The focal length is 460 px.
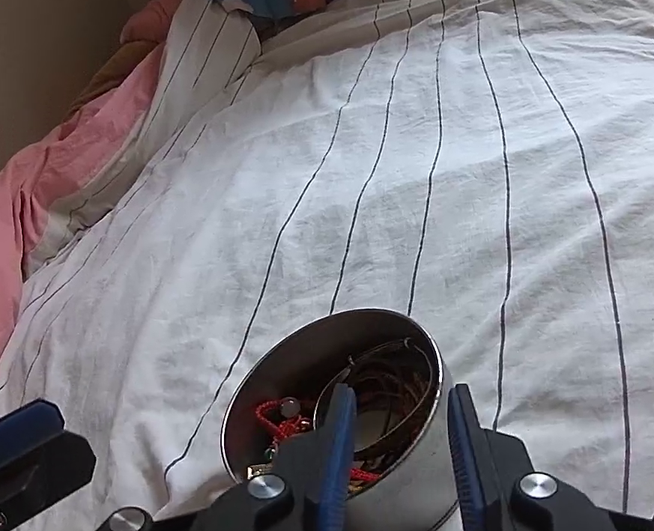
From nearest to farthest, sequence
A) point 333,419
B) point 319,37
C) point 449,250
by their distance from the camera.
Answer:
point 333,419
point 449,250
point 319,37

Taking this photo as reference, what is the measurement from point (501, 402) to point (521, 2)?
58.4cm

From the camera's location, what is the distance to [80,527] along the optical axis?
21.2 centimetres

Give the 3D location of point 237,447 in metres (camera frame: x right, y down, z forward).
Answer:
(-0.040, 0.076, 0.184)

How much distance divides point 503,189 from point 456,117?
0.149m

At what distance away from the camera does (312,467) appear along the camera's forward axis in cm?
8.7

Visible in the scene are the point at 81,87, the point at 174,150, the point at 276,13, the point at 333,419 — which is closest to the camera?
the point at 333,419

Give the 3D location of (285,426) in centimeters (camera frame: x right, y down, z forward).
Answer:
(-2.0, 7.1, 19.8)

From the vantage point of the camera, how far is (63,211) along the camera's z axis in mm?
552

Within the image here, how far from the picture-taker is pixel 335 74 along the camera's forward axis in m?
0.610

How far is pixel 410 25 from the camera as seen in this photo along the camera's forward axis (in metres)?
0.631

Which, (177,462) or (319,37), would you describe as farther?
(319,37)

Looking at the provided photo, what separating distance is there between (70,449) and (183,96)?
2.154 ft

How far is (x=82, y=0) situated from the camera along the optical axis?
0.936 metres

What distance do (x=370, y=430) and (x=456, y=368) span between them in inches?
1.95

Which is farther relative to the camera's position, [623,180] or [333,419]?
[623,180]

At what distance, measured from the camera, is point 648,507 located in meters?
0.113

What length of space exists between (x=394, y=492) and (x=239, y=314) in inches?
7.37

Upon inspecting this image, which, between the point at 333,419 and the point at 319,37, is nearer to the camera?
the point at 333,419

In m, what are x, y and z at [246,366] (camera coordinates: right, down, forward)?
(-0.050, 0.060, 0.270)

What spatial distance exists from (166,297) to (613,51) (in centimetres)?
50.1

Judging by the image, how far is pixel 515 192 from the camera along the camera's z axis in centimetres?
27.4

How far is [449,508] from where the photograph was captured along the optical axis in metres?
0.157
